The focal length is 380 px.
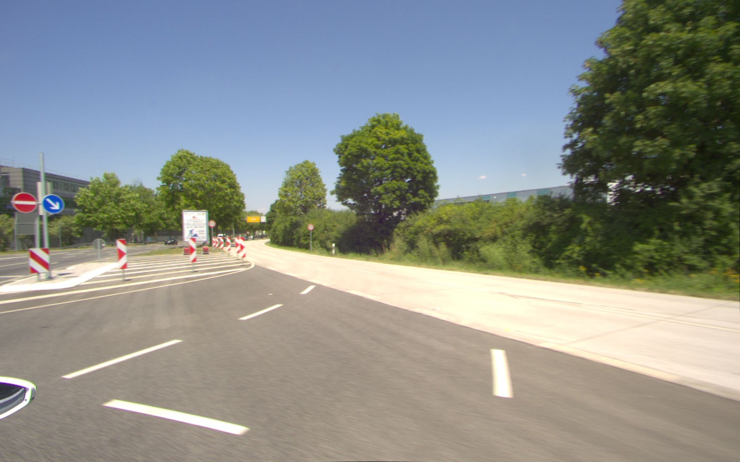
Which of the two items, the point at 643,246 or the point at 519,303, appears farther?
the point at 643,246

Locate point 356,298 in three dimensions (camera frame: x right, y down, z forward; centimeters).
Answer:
(-33, 141, 920)

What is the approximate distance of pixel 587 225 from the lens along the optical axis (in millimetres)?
14702

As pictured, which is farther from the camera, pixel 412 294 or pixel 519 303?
pixel 412 294

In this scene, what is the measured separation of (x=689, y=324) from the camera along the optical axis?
663cm

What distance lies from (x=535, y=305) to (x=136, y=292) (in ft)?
34.3

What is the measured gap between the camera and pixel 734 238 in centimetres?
1164

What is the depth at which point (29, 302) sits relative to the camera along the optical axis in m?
9.07

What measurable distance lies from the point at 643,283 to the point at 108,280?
17.9 metres

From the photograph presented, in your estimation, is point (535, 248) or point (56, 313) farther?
point (535, 248)

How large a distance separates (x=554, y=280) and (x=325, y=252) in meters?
24.2

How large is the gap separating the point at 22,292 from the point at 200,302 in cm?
642

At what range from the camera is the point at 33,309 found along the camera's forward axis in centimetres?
822

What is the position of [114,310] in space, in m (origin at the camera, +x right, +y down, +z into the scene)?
(-5.41, 1.46, 8.00)

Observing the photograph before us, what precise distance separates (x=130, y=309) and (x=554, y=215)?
1587 centimetres

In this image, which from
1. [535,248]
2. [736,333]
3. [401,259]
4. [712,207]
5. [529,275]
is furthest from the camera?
[401,259]

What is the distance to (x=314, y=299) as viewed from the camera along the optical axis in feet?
30.3

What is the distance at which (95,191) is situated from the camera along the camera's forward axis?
245ft

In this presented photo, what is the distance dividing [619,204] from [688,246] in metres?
3.33

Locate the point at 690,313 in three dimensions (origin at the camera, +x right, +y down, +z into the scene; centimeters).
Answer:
(644, 147, 762)

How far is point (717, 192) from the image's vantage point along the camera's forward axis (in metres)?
11.7

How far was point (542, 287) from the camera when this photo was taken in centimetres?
1170

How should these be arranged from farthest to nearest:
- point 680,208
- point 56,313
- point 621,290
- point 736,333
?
point 680,208, point 621,290, point 56,313, point 736,333
